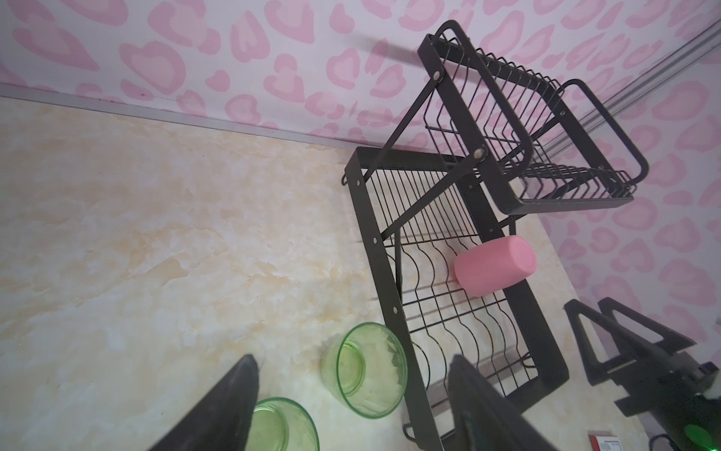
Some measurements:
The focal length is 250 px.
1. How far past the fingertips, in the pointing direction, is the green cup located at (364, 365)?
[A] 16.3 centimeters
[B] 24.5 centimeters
[A] 16.3 centimeters
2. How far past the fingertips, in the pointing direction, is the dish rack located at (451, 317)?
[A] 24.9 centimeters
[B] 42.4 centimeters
[A] 24.9 centimeters
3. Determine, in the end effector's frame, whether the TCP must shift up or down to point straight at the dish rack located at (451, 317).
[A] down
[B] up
[A] down
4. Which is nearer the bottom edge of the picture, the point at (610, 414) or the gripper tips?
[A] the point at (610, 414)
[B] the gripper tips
[A] the point at (610, 414)
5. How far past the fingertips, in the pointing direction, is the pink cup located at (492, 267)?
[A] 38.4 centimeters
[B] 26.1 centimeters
[B] 26.1 centimeters
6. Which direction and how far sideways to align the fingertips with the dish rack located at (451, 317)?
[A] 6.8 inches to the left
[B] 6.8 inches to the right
[B] 6.8 inches to the right
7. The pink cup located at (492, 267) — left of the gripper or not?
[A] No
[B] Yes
[A] No
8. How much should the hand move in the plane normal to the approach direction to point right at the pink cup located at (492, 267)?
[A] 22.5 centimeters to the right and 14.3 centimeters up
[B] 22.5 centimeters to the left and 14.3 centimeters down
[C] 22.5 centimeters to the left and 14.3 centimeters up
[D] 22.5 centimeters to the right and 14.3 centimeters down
[D] 22.5 centimeters to the right and 14.3 centimeters down
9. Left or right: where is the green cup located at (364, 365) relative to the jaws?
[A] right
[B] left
[A] right
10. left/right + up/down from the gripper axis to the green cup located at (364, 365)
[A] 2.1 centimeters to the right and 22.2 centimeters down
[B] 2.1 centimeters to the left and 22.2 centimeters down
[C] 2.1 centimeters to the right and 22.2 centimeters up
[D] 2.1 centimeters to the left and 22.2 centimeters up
[A] 2.1 centimeters to the right and 22.2 centimeters down
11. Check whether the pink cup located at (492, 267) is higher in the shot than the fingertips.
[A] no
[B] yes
[B] yes
